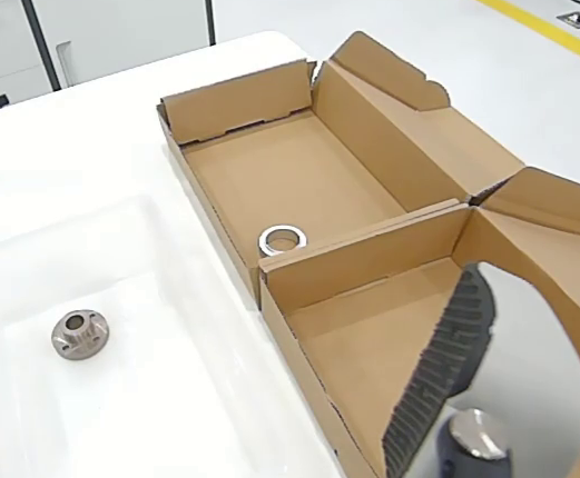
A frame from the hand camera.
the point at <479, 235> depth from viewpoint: 537 millimetres.
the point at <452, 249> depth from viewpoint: 569 millimetres.
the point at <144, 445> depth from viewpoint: 423 millimetres.
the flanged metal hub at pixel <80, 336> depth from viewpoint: 475 millimetres.
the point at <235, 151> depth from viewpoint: 705 millimetres.
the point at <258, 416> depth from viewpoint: 444 millimetres.
